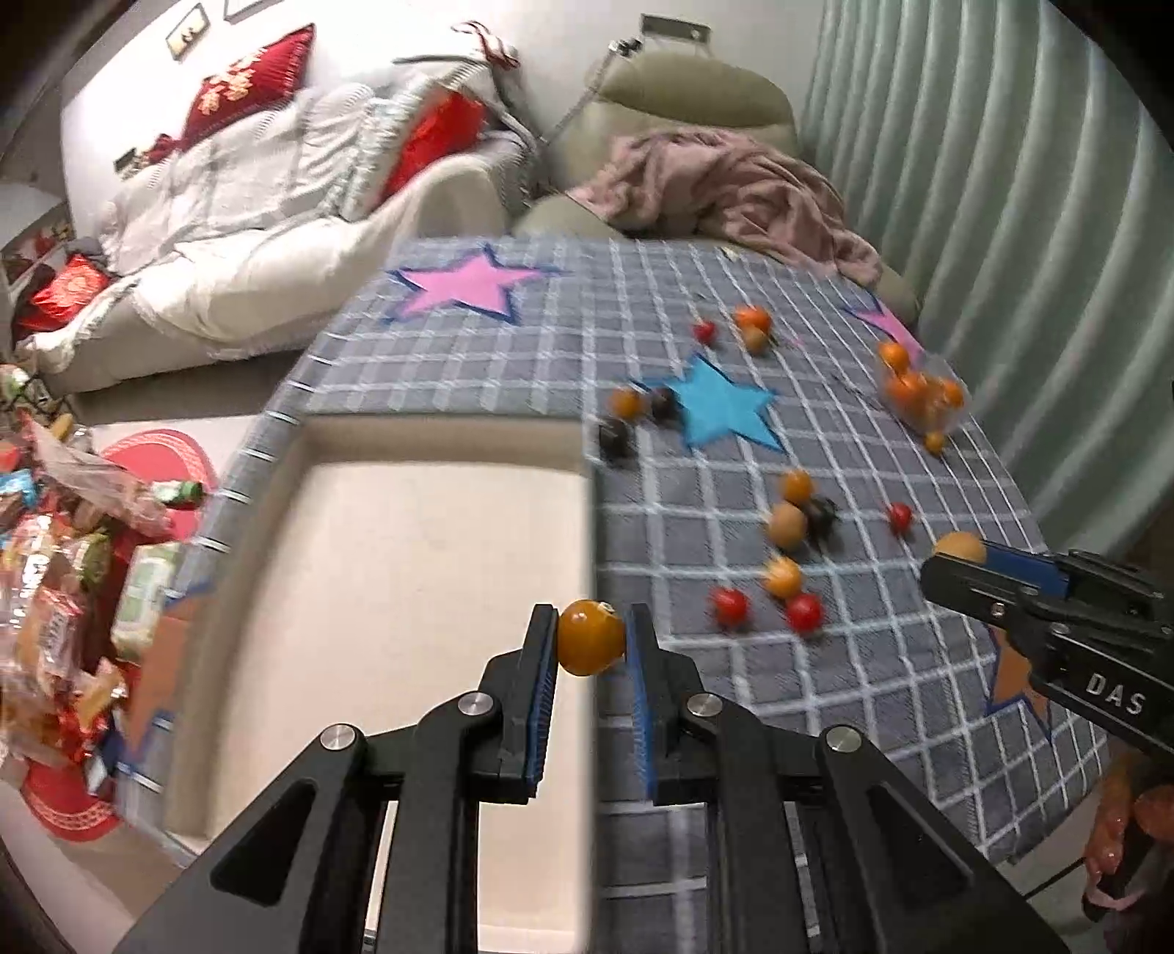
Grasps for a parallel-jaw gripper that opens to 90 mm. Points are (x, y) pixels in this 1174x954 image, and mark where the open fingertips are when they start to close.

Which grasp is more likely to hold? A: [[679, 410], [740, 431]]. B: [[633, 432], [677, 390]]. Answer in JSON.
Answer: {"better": "B", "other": "misses"}

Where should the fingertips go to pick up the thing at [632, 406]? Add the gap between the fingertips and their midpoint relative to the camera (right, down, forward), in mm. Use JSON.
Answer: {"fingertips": [[601, 402], [689, 413]], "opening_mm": 67, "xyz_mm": [41, -71, 335]}

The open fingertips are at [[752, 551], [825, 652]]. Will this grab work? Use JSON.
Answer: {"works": true}

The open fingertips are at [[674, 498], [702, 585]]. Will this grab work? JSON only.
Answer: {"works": false, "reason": "misses"}

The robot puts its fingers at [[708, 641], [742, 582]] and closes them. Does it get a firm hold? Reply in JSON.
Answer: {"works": true}

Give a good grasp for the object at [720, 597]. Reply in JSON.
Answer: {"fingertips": [[696, 586], [757, 632]]}

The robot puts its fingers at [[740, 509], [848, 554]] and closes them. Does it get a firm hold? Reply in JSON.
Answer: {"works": true}

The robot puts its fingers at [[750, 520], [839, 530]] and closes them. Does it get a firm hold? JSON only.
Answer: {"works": true}

